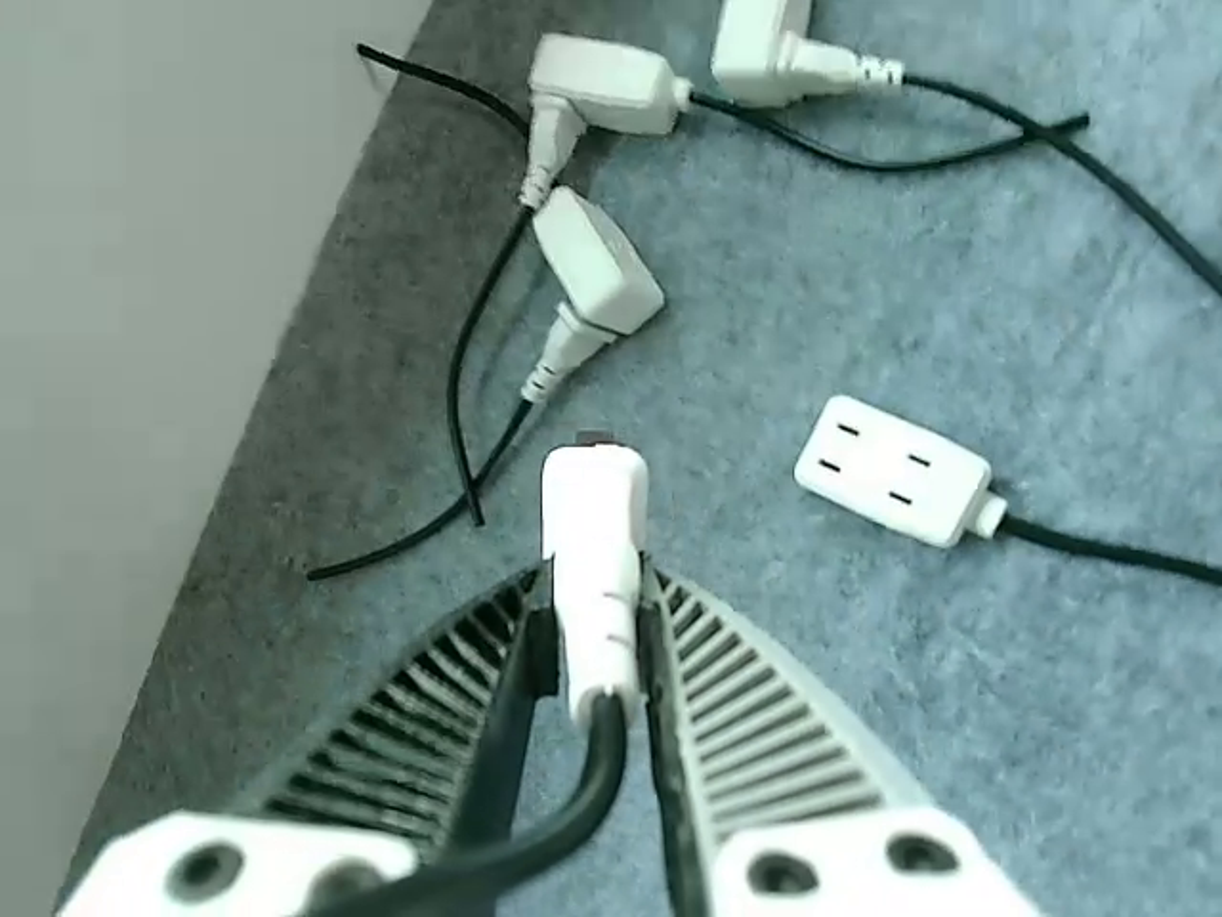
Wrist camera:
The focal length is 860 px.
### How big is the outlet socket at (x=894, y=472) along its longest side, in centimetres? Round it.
6 cm.

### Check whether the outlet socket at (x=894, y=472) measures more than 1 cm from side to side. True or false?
True.

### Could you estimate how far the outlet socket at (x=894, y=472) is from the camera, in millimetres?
245 mm.

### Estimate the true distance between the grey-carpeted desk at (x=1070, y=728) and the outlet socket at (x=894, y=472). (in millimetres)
84 mm.

